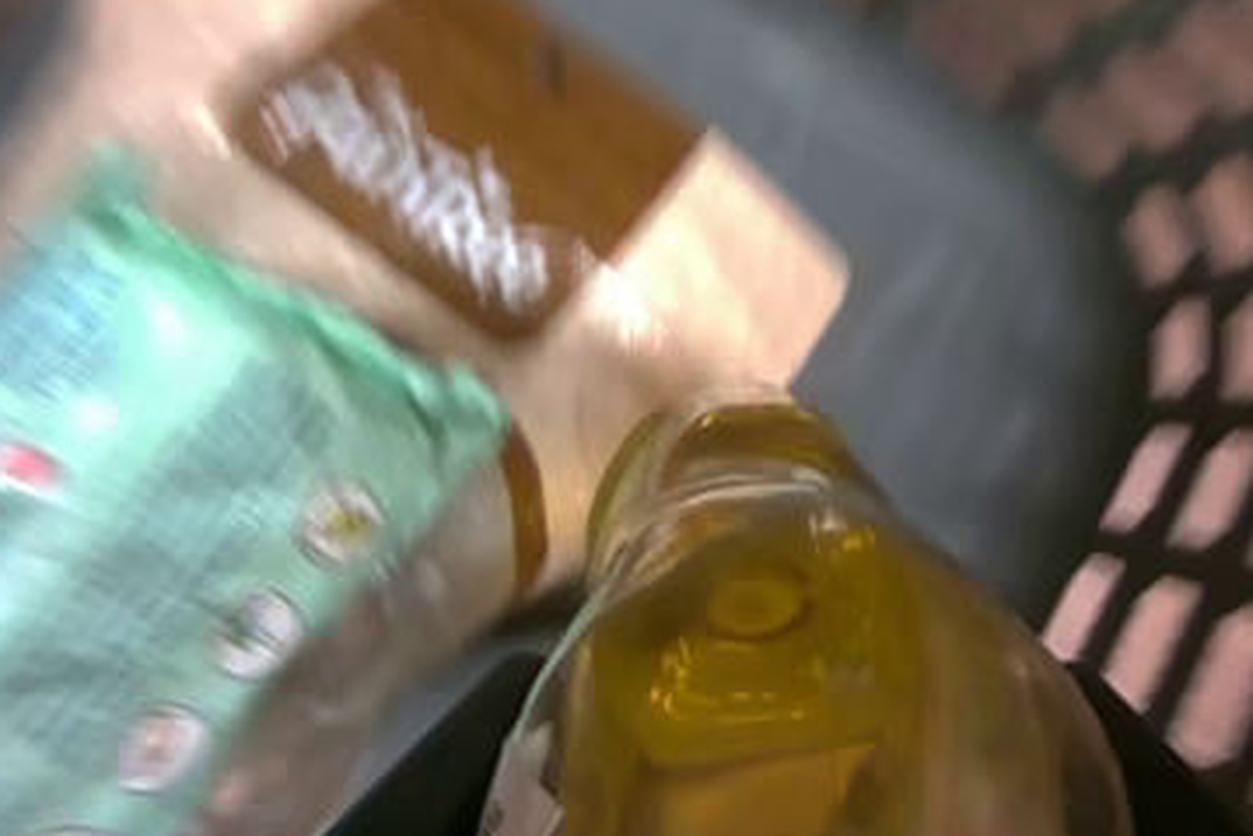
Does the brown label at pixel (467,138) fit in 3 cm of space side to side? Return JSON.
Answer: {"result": false}
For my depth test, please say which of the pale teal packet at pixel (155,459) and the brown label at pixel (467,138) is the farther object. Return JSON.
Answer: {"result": "brown label"}
